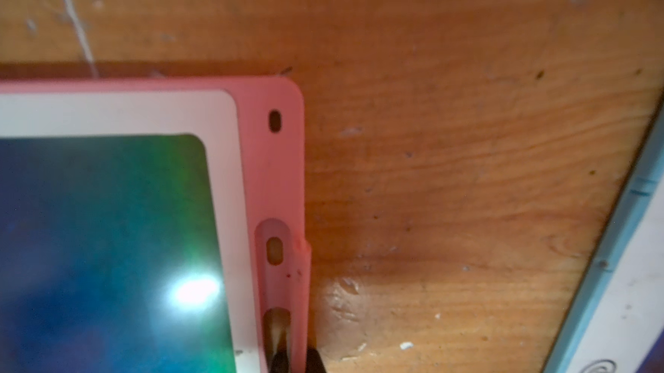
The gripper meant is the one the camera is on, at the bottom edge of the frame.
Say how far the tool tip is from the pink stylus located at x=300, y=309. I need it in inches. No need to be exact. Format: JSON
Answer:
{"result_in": 1}
